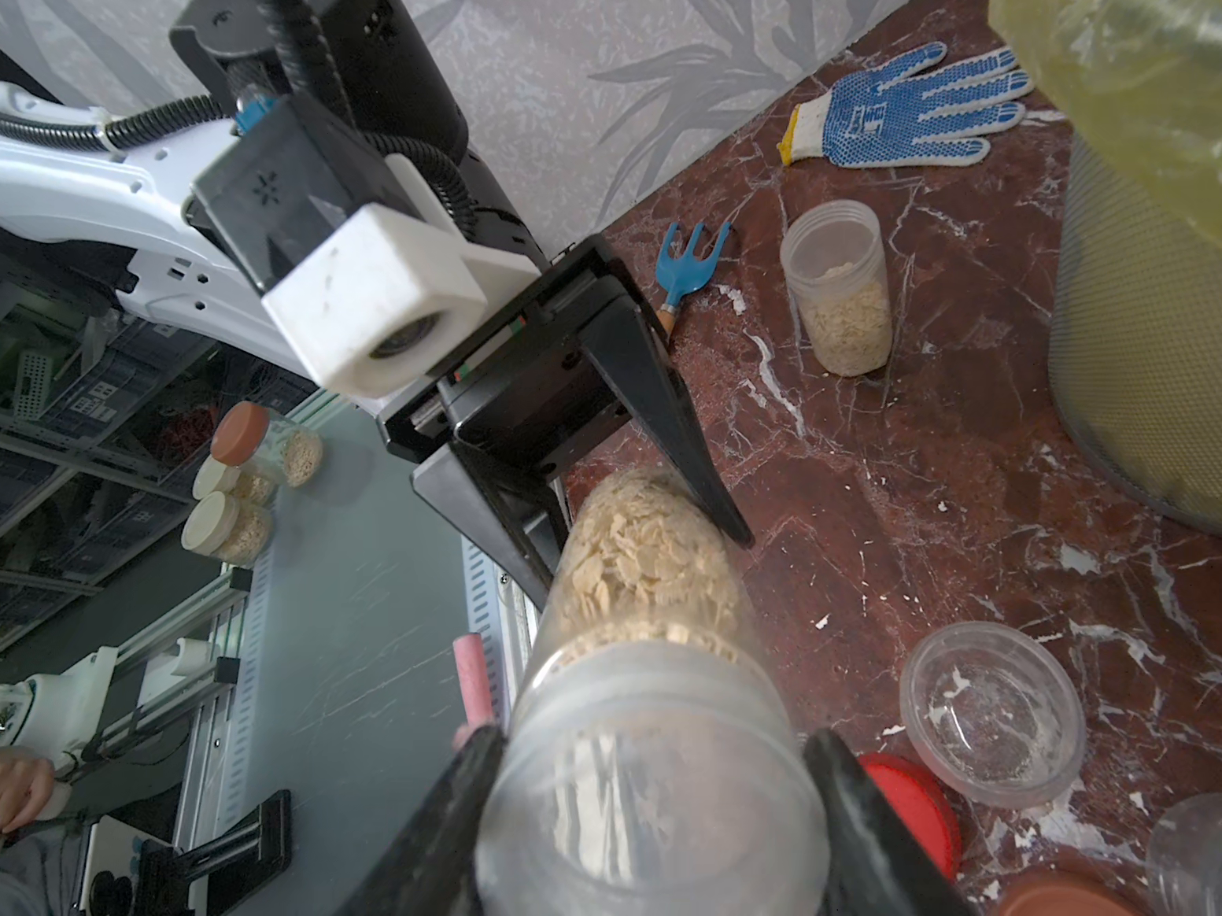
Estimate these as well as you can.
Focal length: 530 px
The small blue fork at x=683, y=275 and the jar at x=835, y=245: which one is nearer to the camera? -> The jar
